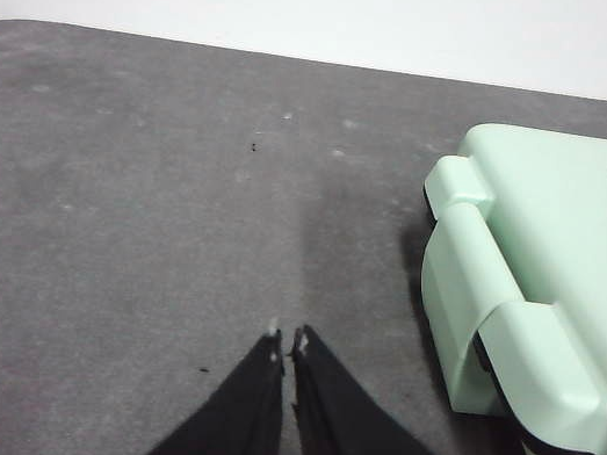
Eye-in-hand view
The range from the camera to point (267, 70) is 24.9 inches.
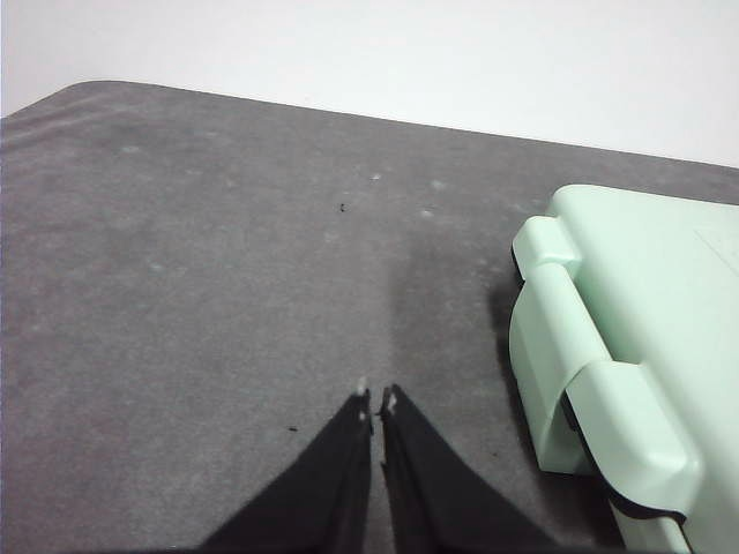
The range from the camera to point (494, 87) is 25.9 inches.
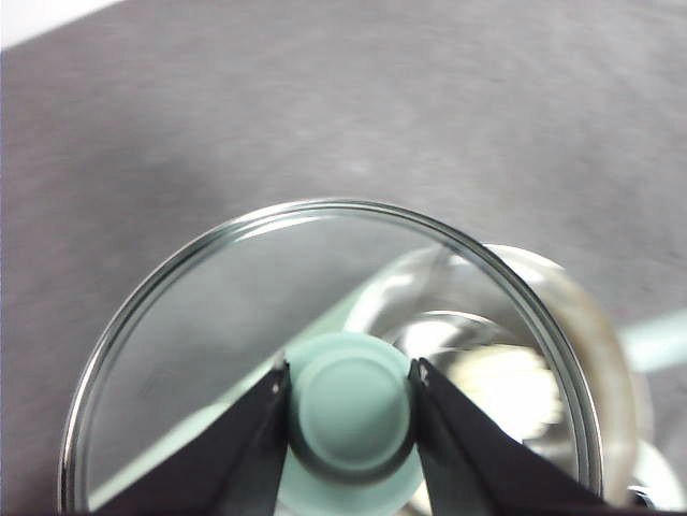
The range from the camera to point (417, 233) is 7.0 inches.
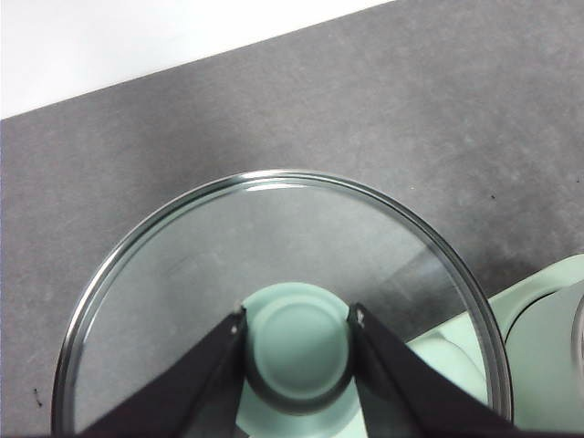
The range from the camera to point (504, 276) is 15.8 inches.
